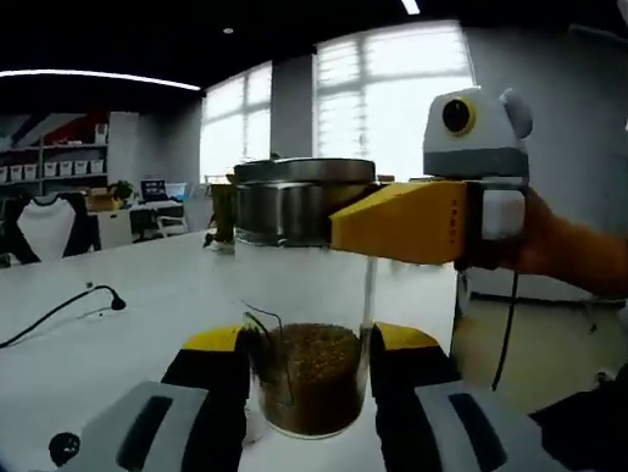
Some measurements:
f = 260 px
Between the spot at x=137, y=148 and the spot at x=378, y=142, the one lying at greater depth is the spot at x=137, y=148.
Weighing the seasoning bottle at pixel x=305, y=289 against the spot at x=151, y=81 for camera distance, the nearer is the seasoning bottle at pixel x=305, y=289.
Comparing the spot at x=177, y=164 and the spot at x=410, y=161, the more distant object is the spot at x=177, y=164.
The range from the camera to the spot at x=478, y=348 is 130 centimeters.
The camera sees the spot at x=204, y=105 at a depth of 374 centimeters.
From the seasoning bottle at pixel x=305, y=289 to the spot at x=410, y=161 it is 237 centimeters.
Measured point to point, the spot at x=378, y=142 and the spot at x=137, y=148 are 447 centimeters apart.
